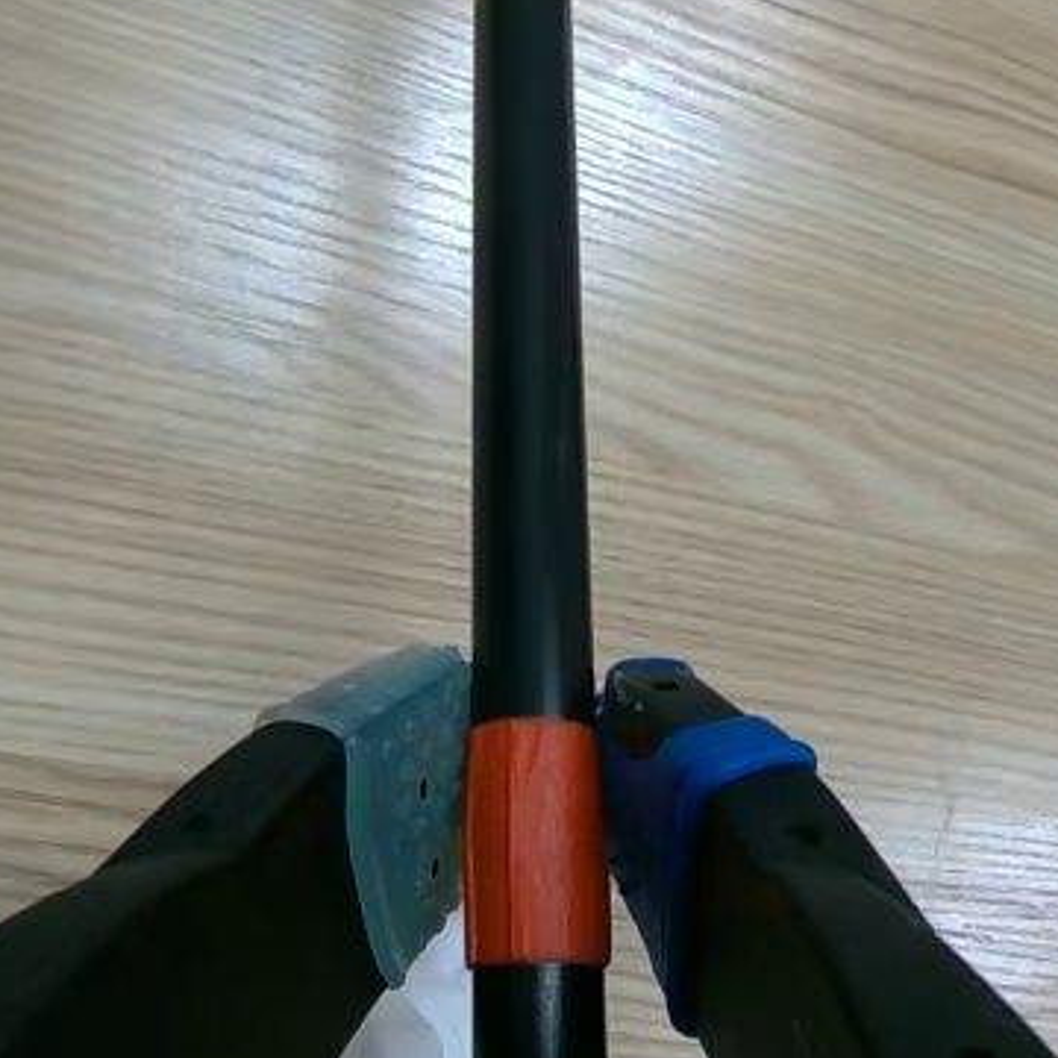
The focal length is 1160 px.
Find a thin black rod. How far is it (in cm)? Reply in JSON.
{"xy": [530, 439], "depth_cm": 11.9}
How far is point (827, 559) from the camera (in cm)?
26.7
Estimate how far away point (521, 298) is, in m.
0.12
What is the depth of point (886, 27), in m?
0.27
